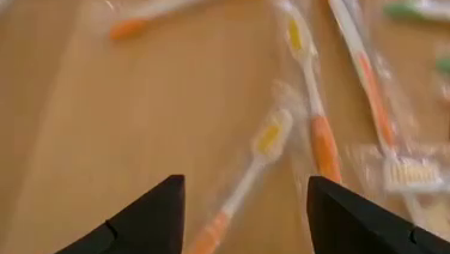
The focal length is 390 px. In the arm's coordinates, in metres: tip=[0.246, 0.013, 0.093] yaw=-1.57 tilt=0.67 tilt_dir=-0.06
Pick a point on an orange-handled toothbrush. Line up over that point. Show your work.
Orange-handled toothbrush: pixel (244, 180)
Spot straight below the gripper: (219, 220)
Offset right in the image: about 0.014 m
Offset up in the image: about 0.022 m
Image right, in the arm's axes = (cos(yaw), sin(yaw)) = (cos(-1.57), sin(-1.57)) = (0.001, -1.000)
Image up, in the arm's axes = (-sin(yaw), cos(yaw)) = (1.000, 0.001)
Move = offset right * image right + offset up * image up = 0.014 * (0.001, -1.000) + 0.022 * (1.000, 0.001) = (0.022, -0.014) m
Goal = tip + move = (0.246, 0.013) + (0.022, -0.014) = (0.268, -0.001) m
Length of the move = sqrt(0.022^2 + (-0.014)^2) = 0.026 m
Lined up before moving (within 0.02 m)? 0.026 >= 0.02, so no
